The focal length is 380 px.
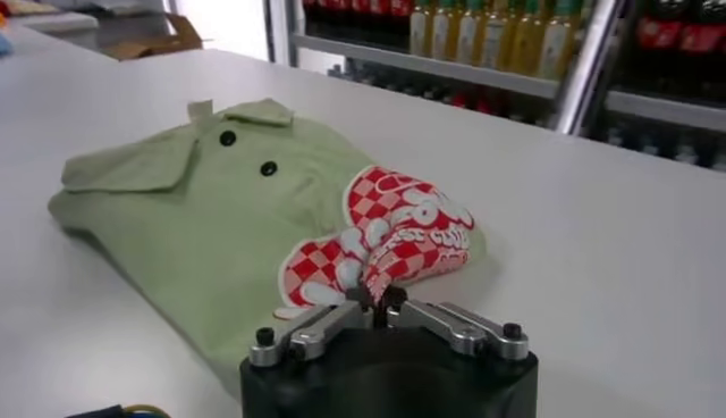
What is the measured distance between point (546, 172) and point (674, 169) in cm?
11.7

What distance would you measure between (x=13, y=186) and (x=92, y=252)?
0.496 ft

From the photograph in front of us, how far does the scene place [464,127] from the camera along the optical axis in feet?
1.364

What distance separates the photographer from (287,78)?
0.572 m

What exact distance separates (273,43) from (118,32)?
6.725ft

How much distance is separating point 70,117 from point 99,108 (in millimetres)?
35

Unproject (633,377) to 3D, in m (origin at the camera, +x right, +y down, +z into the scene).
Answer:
(0.130, 0.080, 0.182)

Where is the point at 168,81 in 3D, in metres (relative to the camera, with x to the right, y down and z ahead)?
(-0.306, -0.203, 0.575)

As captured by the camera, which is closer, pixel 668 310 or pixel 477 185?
pixel 668 310

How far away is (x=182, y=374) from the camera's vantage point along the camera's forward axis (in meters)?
0.189

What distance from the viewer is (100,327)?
0.694 feet

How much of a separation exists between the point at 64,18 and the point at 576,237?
1399 mm

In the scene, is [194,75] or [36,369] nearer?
[36,369]

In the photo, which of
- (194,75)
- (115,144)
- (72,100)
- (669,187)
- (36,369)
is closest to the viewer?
(36,369)

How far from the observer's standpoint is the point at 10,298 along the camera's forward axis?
230 millimetres

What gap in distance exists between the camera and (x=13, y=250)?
0.266 meters

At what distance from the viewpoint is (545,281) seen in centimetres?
23.2

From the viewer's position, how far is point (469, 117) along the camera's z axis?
0.436m

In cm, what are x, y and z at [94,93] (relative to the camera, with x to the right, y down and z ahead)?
(-39.4, -17.3, 53.9)

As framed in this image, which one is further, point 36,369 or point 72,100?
point 72,100

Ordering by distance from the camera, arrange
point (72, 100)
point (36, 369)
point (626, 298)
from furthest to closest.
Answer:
point (72, 100) → point (626, 298) → point (36, 369)

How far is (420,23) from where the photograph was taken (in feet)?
2.959

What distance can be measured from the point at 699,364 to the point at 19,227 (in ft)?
1.475
